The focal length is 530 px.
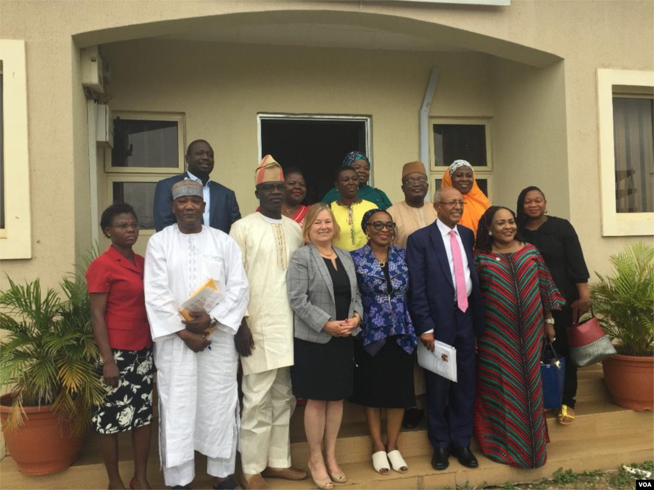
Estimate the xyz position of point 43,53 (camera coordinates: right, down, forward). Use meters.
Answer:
(-2.12, -1.43, 3.96)

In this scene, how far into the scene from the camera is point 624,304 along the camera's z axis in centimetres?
432

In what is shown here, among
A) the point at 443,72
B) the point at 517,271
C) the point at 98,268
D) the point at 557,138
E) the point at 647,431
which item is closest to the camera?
the point at 98,268

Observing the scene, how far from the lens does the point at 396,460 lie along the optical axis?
358cm

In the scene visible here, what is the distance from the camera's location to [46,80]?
3961 millimetres

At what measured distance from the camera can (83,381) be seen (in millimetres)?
3104

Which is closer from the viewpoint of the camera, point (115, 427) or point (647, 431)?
point (115, 427)

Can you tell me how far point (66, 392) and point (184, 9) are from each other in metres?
3.01

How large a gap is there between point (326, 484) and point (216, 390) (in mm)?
927

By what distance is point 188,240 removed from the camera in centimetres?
325

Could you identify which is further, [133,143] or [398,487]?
[133,143]

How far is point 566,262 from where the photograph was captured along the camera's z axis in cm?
404

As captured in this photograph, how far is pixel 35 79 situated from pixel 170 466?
2938 millimetres

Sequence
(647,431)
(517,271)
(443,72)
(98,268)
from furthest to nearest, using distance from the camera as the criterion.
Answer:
(443,72), (647,431), (517,271), (98,268)

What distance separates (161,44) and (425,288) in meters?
3.88

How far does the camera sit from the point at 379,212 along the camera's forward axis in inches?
138

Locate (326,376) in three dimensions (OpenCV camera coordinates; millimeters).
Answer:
(-6, 816, 3289)

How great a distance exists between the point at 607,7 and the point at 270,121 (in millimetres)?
3525

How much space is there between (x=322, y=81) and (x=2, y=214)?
341 cm

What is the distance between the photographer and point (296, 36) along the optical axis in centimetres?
555

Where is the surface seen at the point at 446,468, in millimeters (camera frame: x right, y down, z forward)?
(813, 1520, 3609)

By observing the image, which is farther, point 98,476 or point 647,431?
point 647,431

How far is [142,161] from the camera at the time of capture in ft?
18.2
